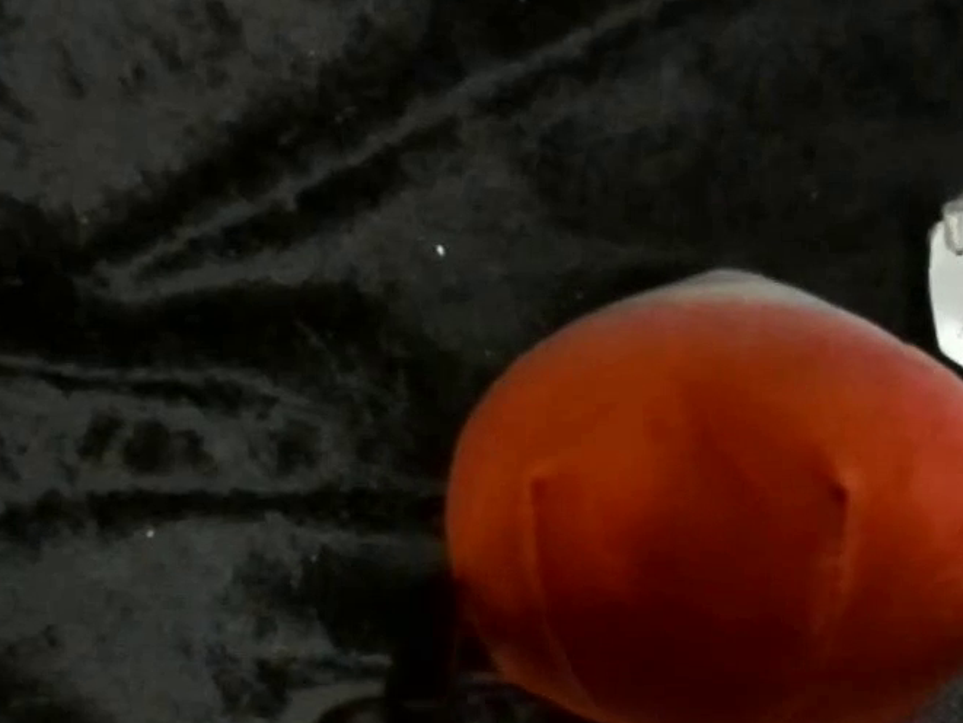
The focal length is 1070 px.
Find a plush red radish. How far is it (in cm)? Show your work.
Pixel: (742, 522)
Edges: (550, 702), (909, 346)
Apparent span = √((909 - 550)² + (702 - 346)²) = 506 px
True span ≈ 6.8 cm
Distance = focal length × true span / apparent span = 1070 × 6.8 / 506 = 14.4 cm
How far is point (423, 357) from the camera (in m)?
0.197
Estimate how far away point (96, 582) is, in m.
0.216
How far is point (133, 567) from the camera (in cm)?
21.5
